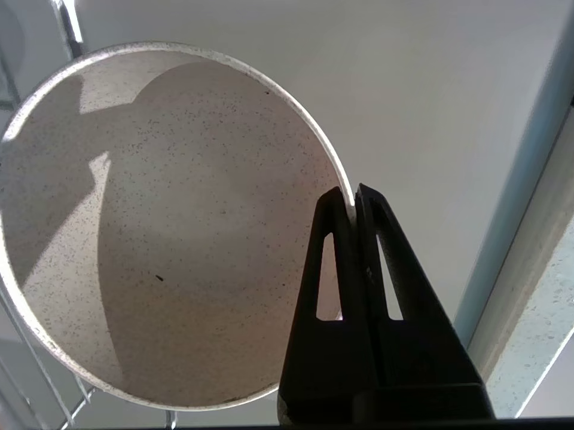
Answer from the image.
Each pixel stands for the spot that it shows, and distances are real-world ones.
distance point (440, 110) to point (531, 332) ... 7.0in.
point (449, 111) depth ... 8.6in.
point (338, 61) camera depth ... 8.7in.
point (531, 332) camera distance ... 10.3in.
